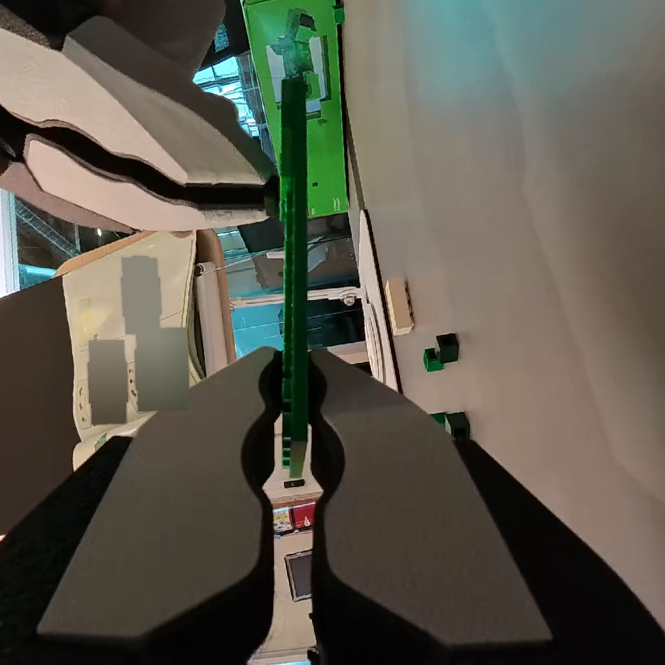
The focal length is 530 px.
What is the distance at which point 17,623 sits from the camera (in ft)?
0.189

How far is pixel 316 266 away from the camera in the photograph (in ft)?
13.893

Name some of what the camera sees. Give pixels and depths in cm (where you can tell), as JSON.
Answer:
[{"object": "plate", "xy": [295, 280], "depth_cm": 11.6}, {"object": "green box", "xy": [316, 144]}]

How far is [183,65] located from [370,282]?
379mm

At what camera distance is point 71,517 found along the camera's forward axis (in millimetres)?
73

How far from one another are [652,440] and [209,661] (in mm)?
85

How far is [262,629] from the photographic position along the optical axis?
2.81 inches

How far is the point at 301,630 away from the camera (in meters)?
3.515

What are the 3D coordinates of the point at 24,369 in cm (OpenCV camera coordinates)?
(-36.6, 4.8, 58.7)

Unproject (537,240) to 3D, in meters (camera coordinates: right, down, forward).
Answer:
(0.049, -0.021, 0.137)

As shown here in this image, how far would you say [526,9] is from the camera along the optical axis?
0.130 meters

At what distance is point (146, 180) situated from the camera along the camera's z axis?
0.522 feet

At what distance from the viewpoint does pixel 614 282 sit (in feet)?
0.348
